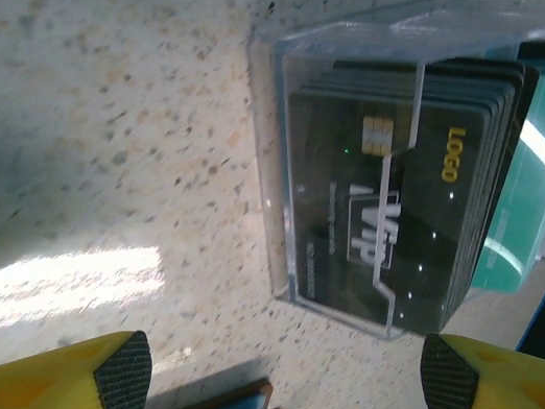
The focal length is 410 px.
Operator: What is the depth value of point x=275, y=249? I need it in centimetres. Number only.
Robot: 16.0
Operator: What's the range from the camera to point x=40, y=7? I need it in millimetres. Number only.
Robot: 84
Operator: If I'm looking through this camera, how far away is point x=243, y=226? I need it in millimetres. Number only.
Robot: 144
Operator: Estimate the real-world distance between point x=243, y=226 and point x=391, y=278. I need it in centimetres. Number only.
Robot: 5.4
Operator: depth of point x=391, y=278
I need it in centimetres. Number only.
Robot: 13.8
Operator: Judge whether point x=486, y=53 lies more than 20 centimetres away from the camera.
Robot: No.
